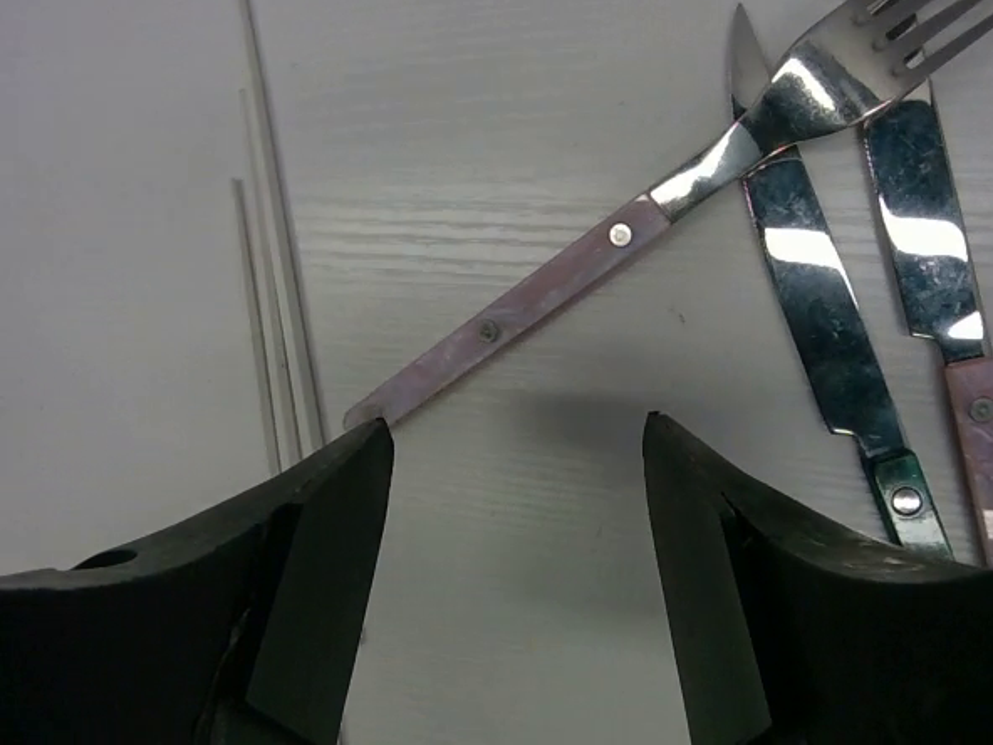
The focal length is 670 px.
(1) How far is the fork from where the picture was taken? Report lengths in millimeters. Just the number.
Solution: 164
(2) How should I move, left or right, to get my gripper in line with the pink handle seen at (634, 225)?
Solution: right
(3) Would moving the gripper 100 mm in its pointing direction leave it still before the knife seen at (903, 140)? Answer yes or no.
Solution: No
(4) depth from camera for the pink handle seen at (634, 225)
Report lengths in millimeters. Just the number.
Solution: 182
(5) Say whether the arm needs to shift left or right to align with the knife seen at (903, 140).
Solution: right
(6) Does the fork lie left or right of the jaws?
Solution: right
